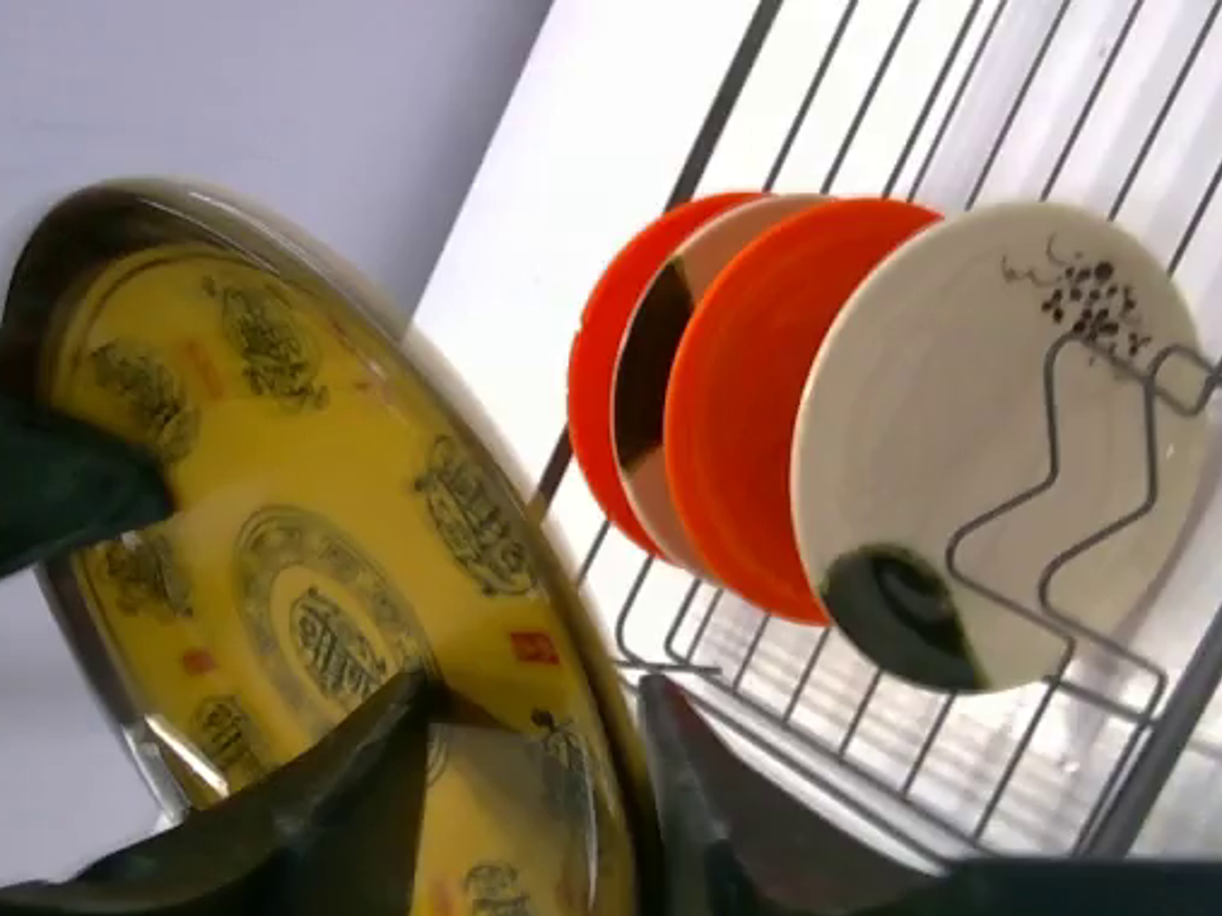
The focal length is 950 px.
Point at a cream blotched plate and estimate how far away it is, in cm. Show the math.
Pixel: (921, 427)
Edges: (1000, 206), (1000, 688)
Size in the image = 688 - 206 = 482 px
Physical size ≈ 14.8 cm
Depth = focal length · physical size / size in the image = 950 · 14.8 / 482 = 29.2 cm
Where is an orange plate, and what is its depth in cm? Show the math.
Pixel: (760, 324)
Edges: (723, 584), (831, 204)
Size in the image = √((831 - 723)² + (584 - 204)²) = 395 px
Physical size ≈ 13.2 cm
Depth = focal length · physical size / size in the image = 950 · 13.2 / 395 = 31.7 cm
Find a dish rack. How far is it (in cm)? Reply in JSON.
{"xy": [1167, 741], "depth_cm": 30.3}
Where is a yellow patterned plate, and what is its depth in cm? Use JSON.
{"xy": [348, 543], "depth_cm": 14.5}
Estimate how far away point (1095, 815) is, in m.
0.312
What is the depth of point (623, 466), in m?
0.342
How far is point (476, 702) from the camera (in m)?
0.136
